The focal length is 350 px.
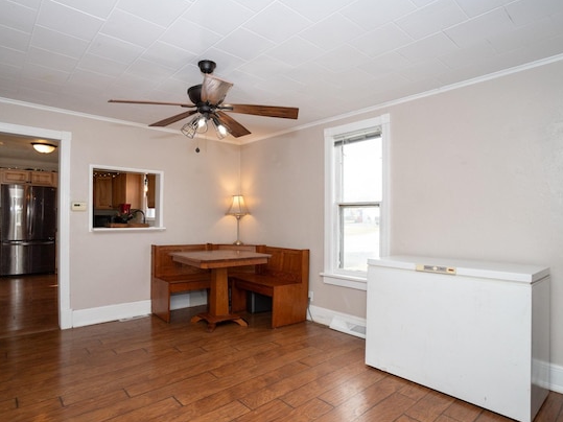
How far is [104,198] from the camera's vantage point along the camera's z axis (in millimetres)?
7440

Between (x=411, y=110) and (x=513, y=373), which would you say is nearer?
(x=513, y=373)

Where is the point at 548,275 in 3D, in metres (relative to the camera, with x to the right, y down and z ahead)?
(1.92, 0.46, 2.60)

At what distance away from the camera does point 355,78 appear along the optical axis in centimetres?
300

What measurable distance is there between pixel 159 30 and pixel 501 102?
2651mm

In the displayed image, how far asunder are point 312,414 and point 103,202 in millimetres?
6759

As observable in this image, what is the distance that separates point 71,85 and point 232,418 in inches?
119

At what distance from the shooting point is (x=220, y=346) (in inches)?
131

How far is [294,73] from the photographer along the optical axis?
9.43 ft

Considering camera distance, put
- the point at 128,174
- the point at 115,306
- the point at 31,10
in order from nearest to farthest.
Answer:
the point at 31,10 < the point at 115,306 < the point at 128,174

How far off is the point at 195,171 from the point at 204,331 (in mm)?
2217

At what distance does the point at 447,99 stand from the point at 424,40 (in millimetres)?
985

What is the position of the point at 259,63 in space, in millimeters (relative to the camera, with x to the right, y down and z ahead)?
(-170, -1129, 2674)

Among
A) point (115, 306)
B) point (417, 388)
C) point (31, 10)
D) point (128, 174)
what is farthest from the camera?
point (128, 174)

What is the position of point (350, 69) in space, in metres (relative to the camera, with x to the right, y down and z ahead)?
(0.55, -1.13, 2.82)

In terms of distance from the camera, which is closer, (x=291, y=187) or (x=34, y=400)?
(x=34, y=400)

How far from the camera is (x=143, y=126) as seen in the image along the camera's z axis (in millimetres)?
4381

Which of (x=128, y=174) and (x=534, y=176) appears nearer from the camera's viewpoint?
(x=534, y=176)

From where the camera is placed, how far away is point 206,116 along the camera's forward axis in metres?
2.64

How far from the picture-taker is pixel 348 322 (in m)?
3.88

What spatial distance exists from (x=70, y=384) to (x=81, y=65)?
2422 millimetres

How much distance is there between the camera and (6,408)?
7.05 ft

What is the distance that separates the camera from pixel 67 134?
12.6ft
